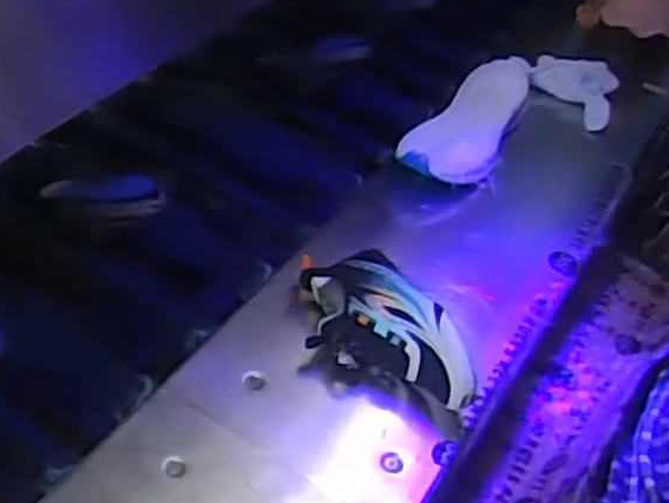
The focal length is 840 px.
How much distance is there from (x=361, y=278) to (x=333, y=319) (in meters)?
0.047

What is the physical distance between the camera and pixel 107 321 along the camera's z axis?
800mm

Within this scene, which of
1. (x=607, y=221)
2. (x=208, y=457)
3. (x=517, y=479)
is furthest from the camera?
(x=607, y=221)

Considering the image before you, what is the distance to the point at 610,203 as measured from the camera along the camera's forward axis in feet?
3.295

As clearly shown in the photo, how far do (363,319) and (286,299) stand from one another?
10.0cm

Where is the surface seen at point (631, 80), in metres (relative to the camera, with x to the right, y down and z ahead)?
(0.420, -0.241, 1.208)

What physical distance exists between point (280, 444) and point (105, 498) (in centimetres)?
15.7

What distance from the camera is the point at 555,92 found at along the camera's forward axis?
3.734 feet

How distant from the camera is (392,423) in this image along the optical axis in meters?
0.731

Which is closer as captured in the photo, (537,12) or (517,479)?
(517,479)

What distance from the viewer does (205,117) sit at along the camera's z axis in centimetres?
114.1

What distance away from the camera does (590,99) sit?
1144 mm

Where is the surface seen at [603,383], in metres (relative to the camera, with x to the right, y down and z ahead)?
(0.306, 0.150, 0.969)

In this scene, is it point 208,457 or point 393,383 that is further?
point 393,383

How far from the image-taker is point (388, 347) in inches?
29.03

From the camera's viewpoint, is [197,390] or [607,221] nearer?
[197,390]

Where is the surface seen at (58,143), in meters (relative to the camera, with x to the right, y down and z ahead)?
(-0.344, -0.134, 1.043)

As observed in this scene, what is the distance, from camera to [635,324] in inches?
41.57

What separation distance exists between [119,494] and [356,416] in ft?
0.700

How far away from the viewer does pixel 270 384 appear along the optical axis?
0.748 meters

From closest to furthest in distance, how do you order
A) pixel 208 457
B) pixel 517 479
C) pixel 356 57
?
pixel 208 457 → pixel 517 479 → pixel 356 57

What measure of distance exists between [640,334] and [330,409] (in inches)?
18.95

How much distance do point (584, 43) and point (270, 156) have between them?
49.5 cm
